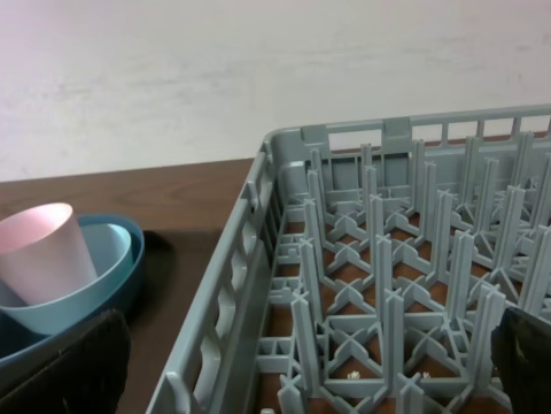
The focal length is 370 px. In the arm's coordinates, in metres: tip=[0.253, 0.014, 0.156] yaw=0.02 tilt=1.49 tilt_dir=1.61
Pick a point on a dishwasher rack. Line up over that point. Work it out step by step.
Dishwasher rack: at (285, 150)
Spot straight below the gripper: below the image
Gap right in the image ≈ -0.040 m
Gap up in the image ≈ 0.351 m
Image right, in the arm's axes = (cos(yaw), sin(yaw)) = (cos(0.02), sin(0.02)) = (1.000, 0.020)
Image up, in the arm's axes = (-sin(yaw), cos(yaw)) = (-0.020, 1.000)
Move = gap right * image right + gap up * image up = -0.040 * (1.000, 0.020) + 0.351 * (-0.020, 1.000) = (-0.047, 0.350) m
Target = tip + move = (0.253, 0.014) + (-0.047, 0.350) = (0.206, 0.364) m
Distance to move = sqrt((-0.047)^2 + 0.350^2) = 0.353 m
Lined up before the move (within 0.02 m)? 0.353 >= 0.02, so no
